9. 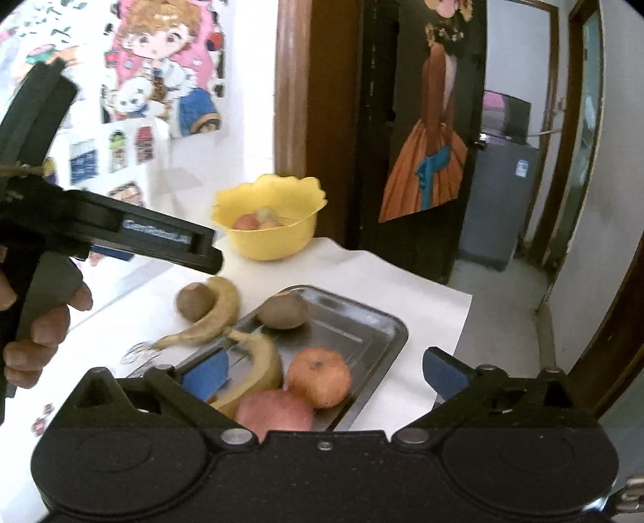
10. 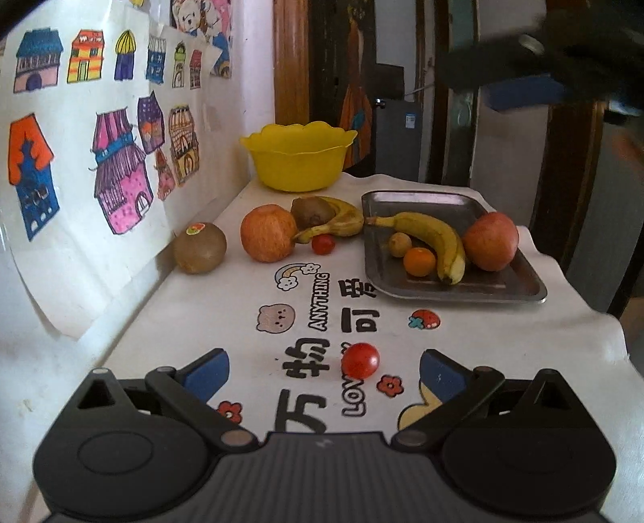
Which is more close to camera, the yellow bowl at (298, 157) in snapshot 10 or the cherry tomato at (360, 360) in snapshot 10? The cherry tomato
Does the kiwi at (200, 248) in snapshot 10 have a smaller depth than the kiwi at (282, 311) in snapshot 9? Yes
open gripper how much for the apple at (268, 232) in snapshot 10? ~61 mm
